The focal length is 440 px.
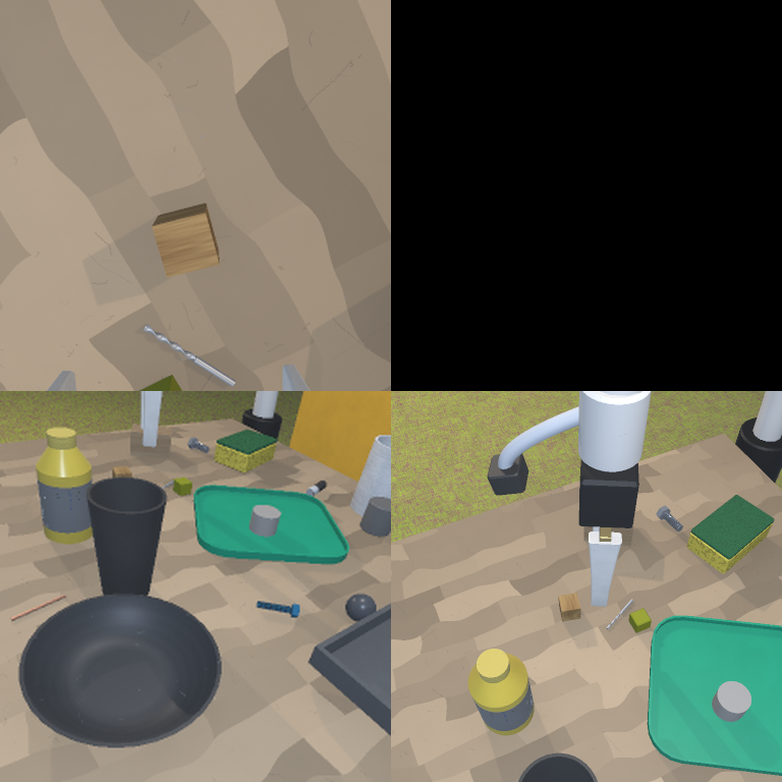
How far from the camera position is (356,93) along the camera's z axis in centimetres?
20.1

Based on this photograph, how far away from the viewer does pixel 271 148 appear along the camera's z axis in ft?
0.676

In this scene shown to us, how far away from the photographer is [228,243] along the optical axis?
8.42 inches

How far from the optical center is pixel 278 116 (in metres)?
0.204

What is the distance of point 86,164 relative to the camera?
210 millimetres

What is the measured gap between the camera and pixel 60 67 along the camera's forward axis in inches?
8.01

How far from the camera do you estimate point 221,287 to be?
0.714ft

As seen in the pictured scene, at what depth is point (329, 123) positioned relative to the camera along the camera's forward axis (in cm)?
20.3

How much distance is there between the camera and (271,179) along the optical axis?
0.683 feet
